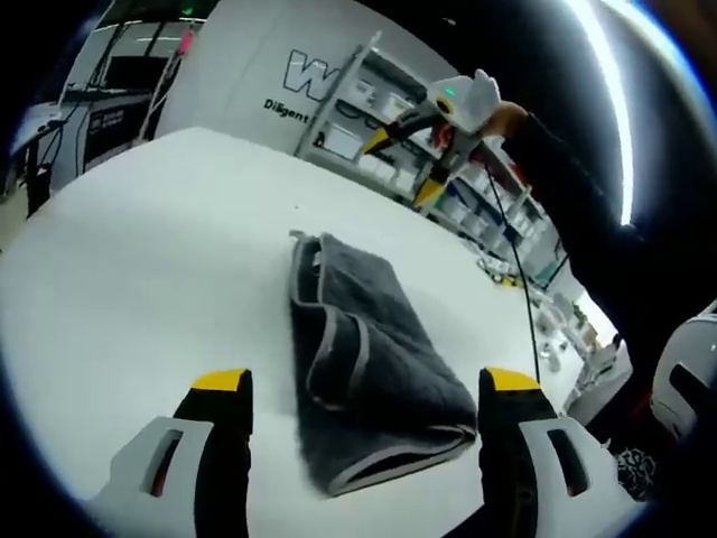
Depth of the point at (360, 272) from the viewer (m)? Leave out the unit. 0.35
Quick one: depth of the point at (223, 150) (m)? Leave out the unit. 0.57
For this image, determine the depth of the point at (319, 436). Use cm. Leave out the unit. 15
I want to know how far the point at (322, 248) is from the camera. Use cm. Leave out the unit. 33
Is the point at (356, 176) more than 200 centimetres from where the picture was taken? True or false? true
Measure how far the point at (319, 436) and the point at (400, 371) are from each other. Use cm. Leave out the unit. 8
